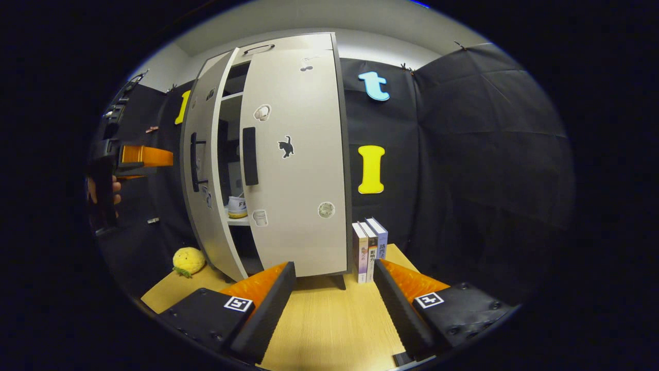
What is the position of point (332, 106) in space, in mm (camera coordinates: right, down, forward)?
(6, -241, 373)

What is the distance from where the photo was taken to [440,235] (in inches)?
30.81

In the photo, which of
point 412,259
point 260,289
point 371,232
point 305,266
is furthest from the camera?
point 412,259

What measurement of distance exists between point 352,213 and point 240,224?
66.0 cm

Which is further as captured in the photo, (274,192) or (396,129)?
(396,129)

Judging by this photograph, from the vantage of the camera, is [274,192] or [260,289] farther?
[274,192]

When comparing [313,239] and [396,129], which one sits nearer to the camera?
[313,239]

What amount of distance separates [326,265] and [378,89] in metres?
1.142

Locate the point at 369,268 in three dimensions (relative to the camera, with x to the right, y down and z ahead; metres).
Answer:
(0.138, 0.316, 0.512)

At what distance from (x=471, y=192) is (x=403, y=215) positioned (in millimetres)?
511

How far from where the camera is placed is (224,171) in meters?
0.616

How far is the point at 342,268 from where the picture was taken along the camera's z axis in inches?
17.97

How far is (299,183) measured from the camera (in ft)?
1.251

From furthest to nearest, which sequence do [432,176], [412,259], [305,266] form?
1. [412,259]
2. [432,176]
3. [305,266]

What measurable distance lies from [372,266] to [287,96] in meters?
0.650

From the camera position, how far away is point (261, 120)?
0.334 metres

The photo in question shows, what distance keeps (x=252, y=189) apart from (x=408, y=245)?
45.31 inches

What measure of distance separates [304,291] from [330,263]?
205 millimetres

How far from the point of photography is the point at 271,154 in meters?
0.354

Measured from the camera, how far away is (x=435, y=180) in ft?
2.759

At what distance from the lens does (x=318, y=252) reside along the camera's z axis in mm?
428

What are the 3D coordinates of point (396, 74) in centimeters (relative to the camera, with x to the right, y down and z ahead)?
(51.3, -101.6, 90.2)

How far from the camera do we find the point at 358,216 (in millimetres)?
956
